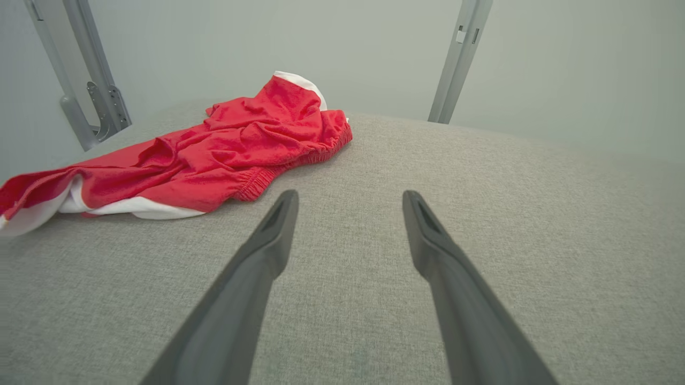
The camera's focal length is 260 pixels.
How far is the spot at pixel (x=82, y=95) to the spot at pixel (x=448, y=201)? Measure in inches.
approx. 39.2 inches

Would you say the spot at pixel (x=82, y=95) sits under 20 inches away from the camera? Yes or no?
no

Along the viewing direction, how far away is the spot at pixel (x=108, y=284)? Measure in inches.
approx. 6.8 inches

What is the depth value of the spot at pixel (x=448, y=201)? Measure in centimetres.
approx. 26.5 centimetres

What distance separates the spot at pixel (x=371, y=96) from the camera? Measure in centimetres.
approx. 74.4 centimetres

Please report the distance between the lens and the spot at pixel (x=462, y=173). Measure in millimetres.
approx. 310 millimetres

